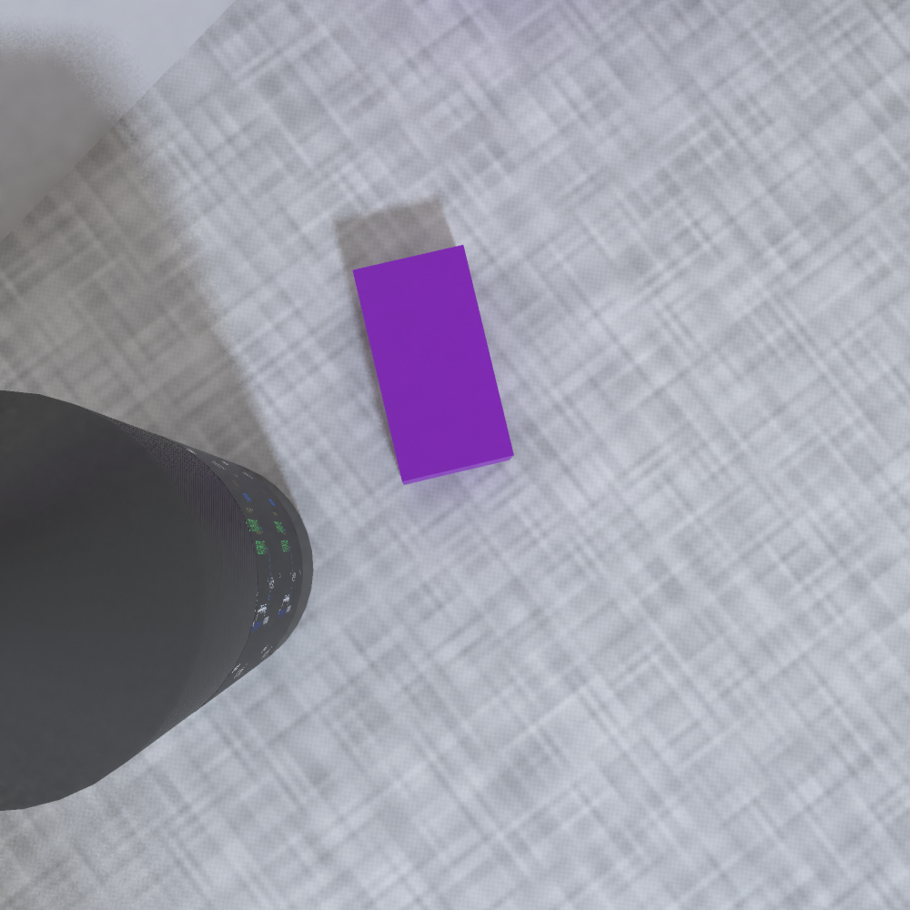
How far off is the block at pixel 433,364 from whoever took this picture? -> The camera is 46.2 centimeters from the block at pixel 433,364.
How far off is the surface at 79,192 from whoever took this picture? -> The camera is 49.5 centimeters from the surface at 79,192.
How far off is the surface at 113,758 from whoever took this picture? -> The camera is 24.8 centimeters from the surface at 113,758.
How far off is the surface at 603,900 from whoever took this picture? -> The camera is 48.0 centimeters from the surface at 603,900.
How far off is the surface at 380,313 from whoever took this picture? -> The camera is 46.3 centimeters from the surface at 380,313.
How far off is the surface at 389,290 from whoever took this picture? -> The camera is 46.4 centimeters from the surface at 389,290.
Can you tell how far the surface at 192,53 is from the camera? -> I'd say 50.0 centimeters.
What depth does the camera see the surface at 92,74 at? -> Close to 45.2 centimeters.
